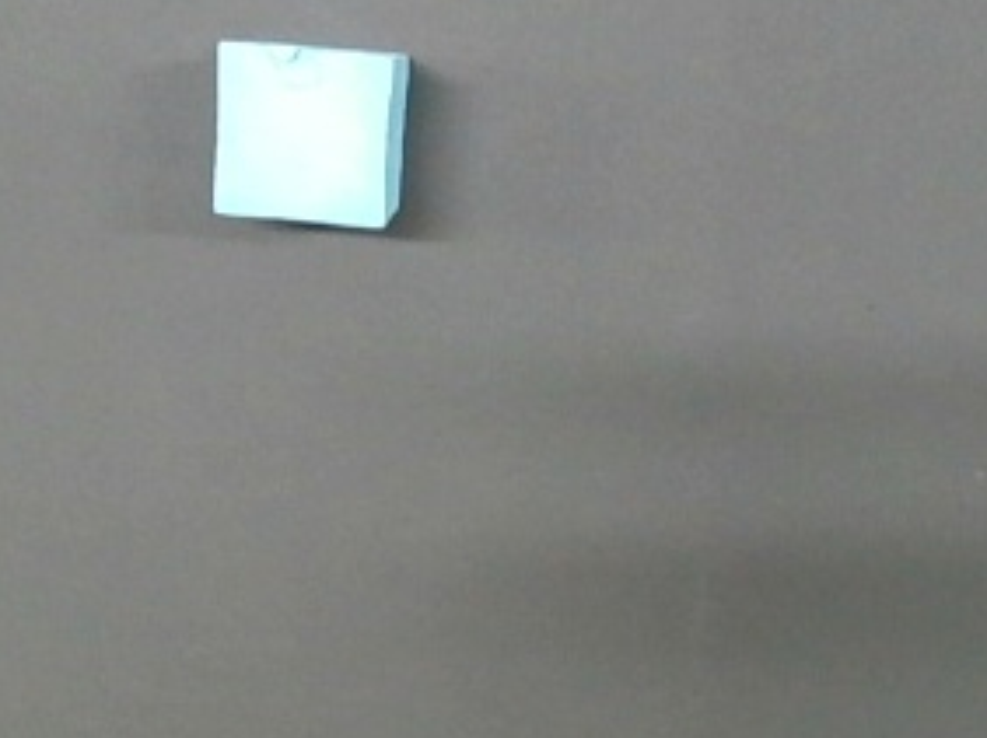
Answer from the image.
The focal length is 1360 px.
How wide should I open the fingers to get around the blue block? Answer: roughly 0.064m
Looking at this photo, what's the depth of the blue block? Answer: roughly 0.478m
